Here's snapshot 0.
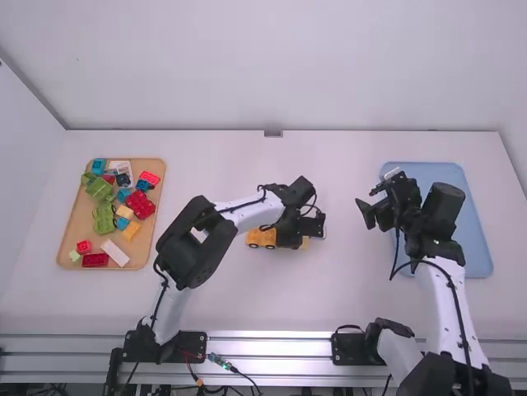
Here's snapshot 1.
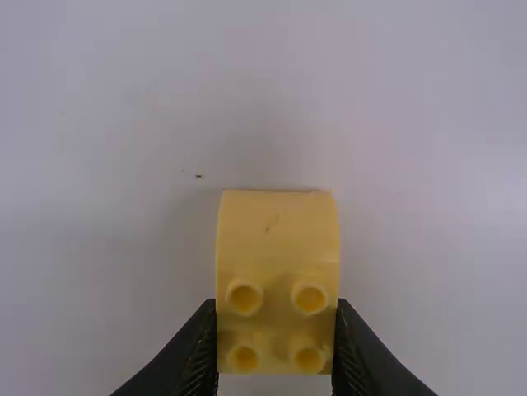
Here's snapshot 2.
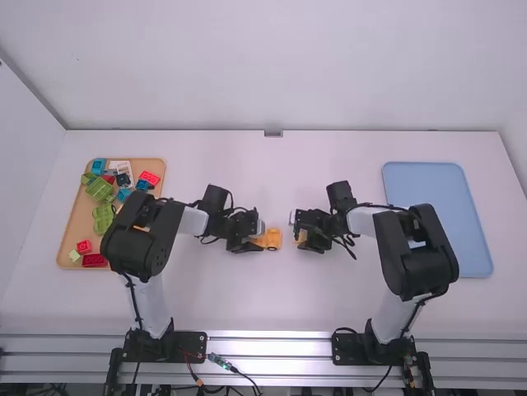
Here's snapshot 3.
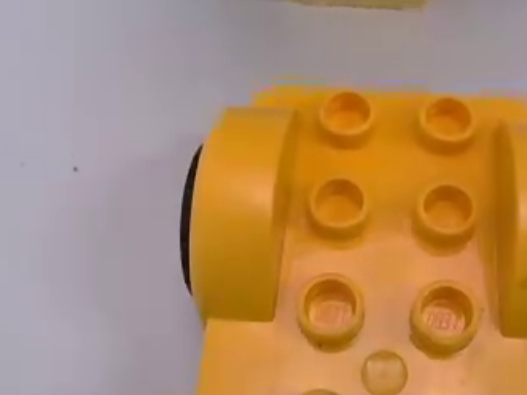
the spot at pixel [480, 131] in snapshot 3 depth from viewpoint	95 millimetres.
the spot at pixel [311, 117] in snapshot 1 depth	98 millimetres.
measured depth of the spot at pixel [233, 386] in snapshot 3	85 millimetres.
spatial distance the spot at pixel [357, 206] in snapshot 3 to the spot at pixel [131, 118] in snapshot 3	61 millimetres.
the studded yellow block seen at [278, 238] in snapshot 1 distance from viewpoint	81 millimetres.
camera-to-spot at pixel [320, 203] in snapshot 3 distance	92 millimetres.
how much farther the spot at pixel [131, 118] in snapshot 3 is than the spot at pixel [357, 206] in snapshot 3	43 millimetres.
